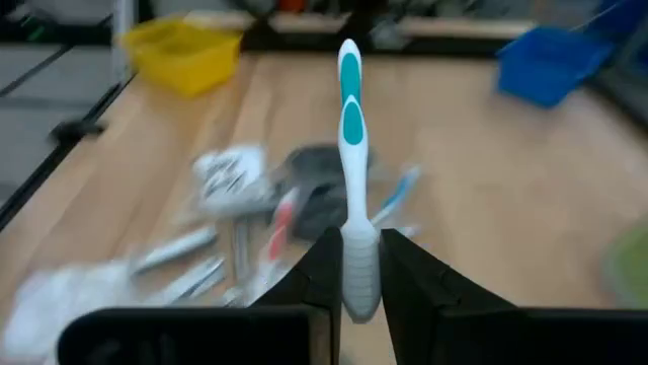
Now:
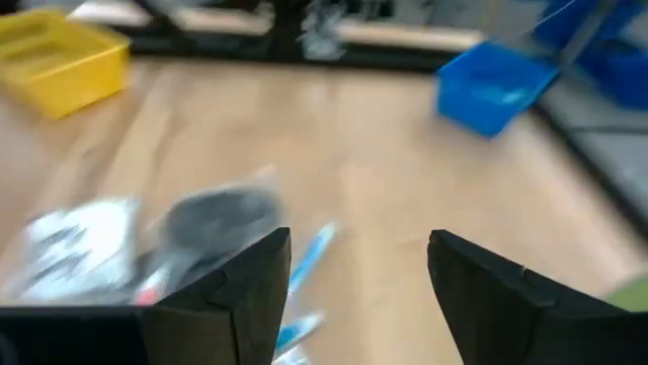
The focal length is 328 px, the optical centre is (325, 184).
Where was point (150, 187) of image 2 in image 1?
[268, 142]
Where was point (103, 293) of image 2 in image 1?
[256, 202]
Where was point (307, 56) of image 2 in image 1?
[377, 47]
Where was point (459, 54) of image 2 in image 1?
[515, 39]
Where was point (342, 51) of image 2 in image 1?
[406, 42]
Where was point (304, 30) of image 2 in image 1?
[373, 27]
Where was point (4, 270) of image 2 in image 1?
[180, 191]
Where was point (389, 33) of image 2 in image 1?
[447, 27]
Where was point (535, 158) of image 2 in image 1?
[593, 124]
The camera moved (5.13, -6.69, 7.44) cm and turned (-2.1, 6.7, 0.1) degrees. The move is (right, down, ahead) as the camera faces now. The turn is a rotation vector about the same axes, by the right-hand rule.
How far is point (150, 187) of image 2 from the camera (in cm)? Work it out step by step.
Same point in image 1: (268, 142)
Lens distortion: small
Corrected for the turn = (268, 142) rotated by (2.1, -6.7, -0.1) degrees = (227, 128)
Disparity in x = 227 − 150 = 77 px
Pixels from centre = 227 − 325 = -98 px
Depth = (focal length × move right − pixels from centre × move ahead) ÷ disparity = (328 × 5.13 − (-98) × 7.44) ÷ 77 = (1682.64 − (-729.12)) ÷ 77 = 2411.76 ÷ 77 = 31.3 cm
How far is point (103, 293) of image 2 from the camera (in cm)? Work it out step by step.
Same point in image 1: (256, 202)
Lens distortion: small
Corrected for the turn = (256, 202) rotated by (2.1, -6.7, -0.1) degrees = (215, 190)
Disparity in x = 215 − 103 = 112 px
Pixels from centre = 215 − 325 = -110 px
Depth = (focal length × move right − pixels from centre × move ahead) ÷ disparity = (328 × 5.13 − (-110) × 7.44) ÷ 112 = (1682.64 − (-818.4)) ÷ 112 = 2501.04 ÷ 112 = 22.3 cm
